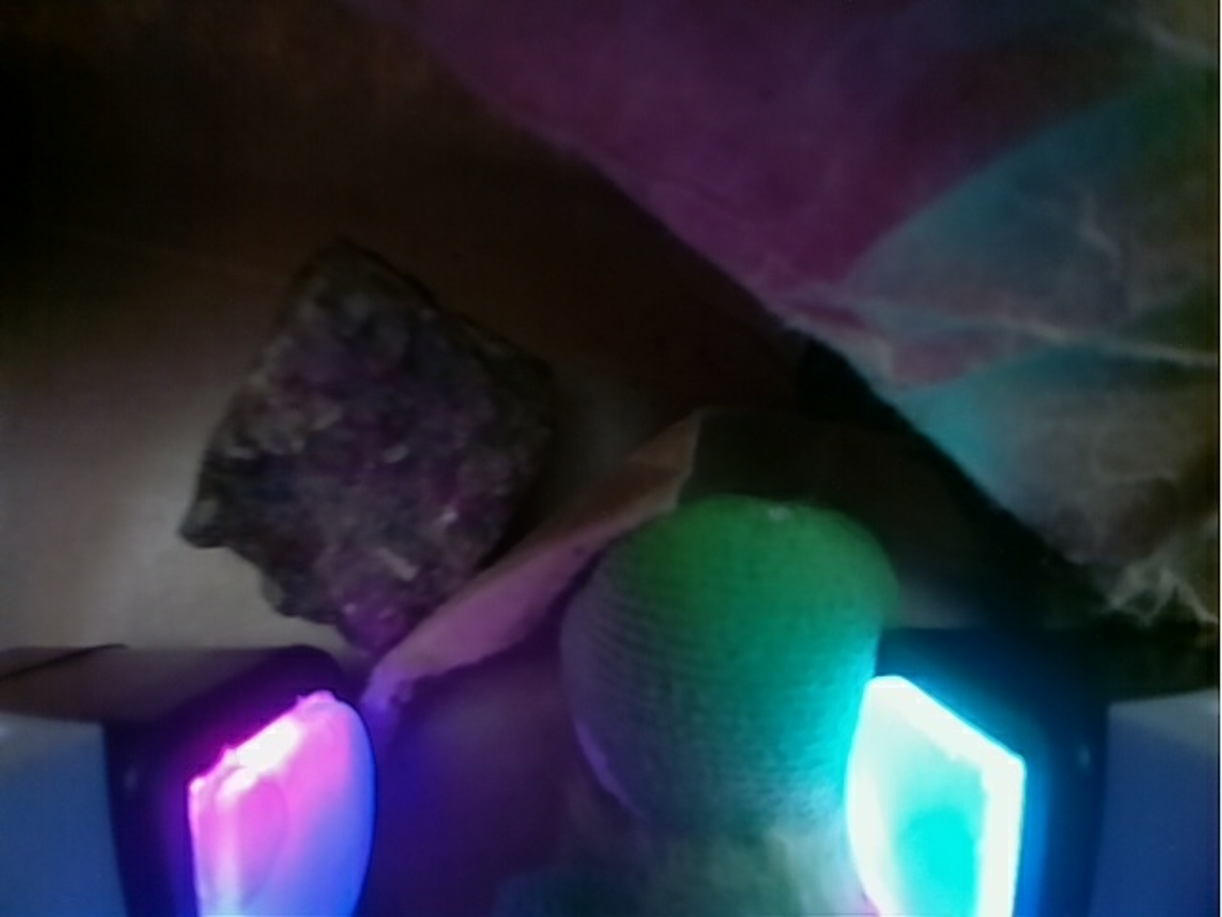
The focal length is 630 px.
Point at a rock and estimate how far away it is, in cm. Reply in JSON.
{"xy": [375, 449], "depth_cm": 5.0}
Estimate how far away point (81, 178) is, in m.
0.069
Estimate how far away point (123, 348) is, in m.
0.069
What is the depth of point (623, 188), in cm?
7.7
